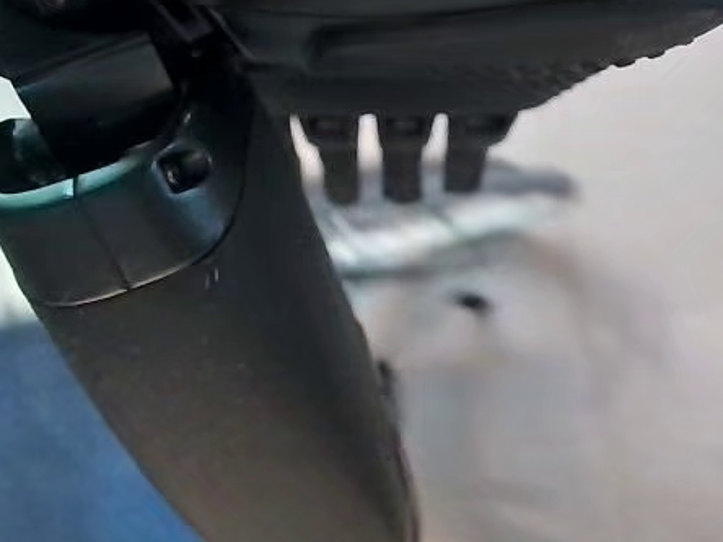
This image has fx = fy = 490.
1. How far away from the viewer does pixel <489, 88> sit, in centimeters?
~7.4 cm
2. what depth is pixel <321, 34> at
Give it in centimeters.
~5.4 cm
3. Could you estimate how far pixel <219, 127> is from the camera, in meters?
~0.058 m
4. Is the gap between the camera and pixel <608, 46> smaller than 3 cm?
no
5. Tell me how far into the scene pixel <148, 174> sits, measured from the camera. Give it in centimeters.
~5.3 cm
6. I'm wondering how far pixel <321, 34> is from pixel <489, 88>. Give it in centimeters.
~3.1 cm
